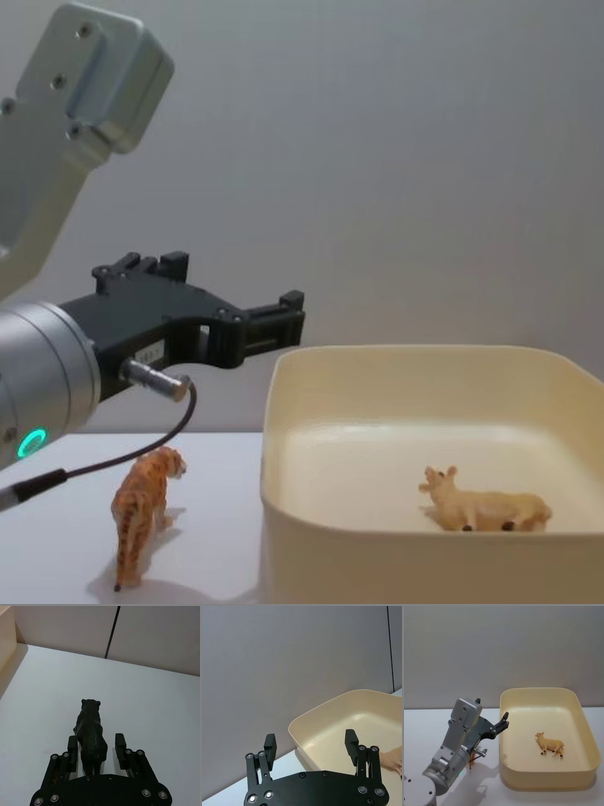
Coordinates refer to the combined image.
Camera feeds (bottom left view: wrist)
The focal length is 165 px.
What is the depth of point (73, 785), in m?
0.11
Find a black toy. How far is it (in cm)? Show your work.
Position in the image: (91, 727)
Edge pixels: (76, 739), (102, 735)
Apparent size = √((102 - 76)² + (739 - 735)²) = 26 px
Physical size ≈ 2.6 cm
Distance from the camera = focal length × physical size / apparent size = 165 × 2.6 / 26 = 16.5 cm
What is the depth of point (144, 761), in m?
0.14
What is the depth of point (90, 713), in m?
0.17
